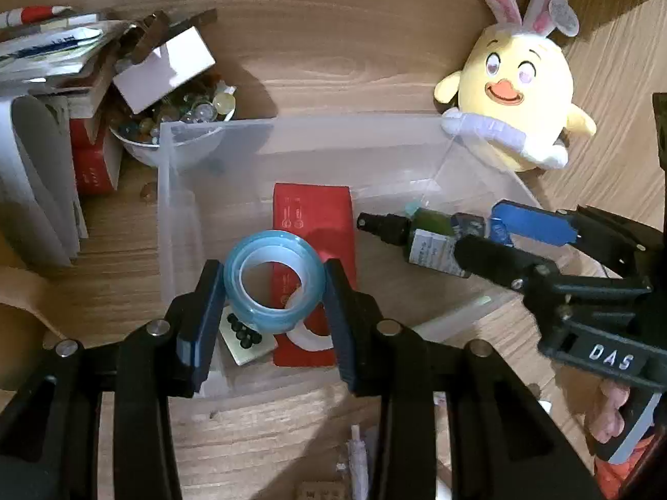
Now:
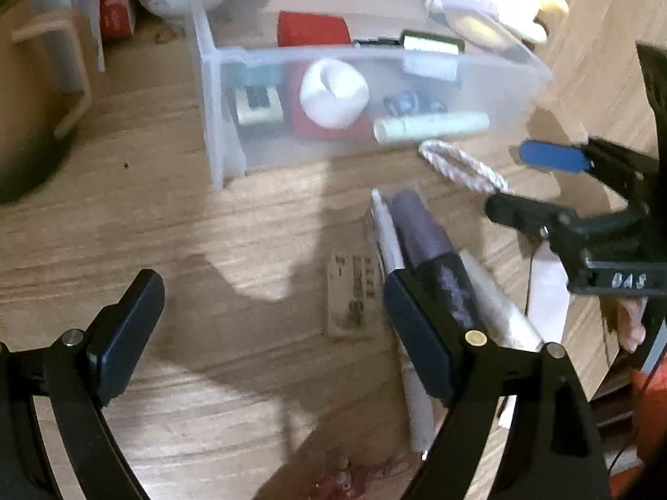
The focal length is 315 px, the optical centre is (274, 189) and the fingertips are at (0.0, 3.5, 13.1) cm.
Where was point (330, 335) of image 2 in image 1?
out of view
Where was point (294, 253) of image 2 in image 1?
[272, 479]
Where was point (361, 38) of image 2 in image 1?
[367, 211]
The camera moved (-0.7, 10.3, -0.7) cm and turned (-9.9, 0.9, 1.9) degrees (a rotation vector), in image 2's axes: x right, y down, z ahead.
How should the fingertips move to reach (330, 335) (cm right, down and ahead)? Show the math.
Match in image 1: out of view, so can't triangulate
Depth ≈ 11.5 cm
Right of the camera ≈ 2.3 cm
Down from the camera ≈ 5.9 cm
Offset = (right, down, depth) - fingertips = (2.3, 5.9, 11.5) - (0.0, 3.5, 13.1) = (2.3, 2.4, -1.6) cm
If I closed now, would that point be between the fingertips? no
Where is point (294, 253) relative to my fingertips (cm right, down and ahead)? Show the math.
Match in image 1: (272, 479)
Lens distortion: too large to triangulate
Depth ≈ 14.4 cm
Right of the camera = (x - centre x) · depth / focal length = (294 - 274) · 14.4 / 315 = 0.9 cm
Down from the camera = (y - centre y) · depth / focal length = (253 - 189) · 14.4 / 315 = 2.9 cm
Offset = (right, down, depth) - fingertips = (0.9, 2.9, 14.4) - (0.0, 3.5, 13.1) = (0.9, -0.6, 1.3) cm
If I closed now, would that point be between the fingertips? maybe
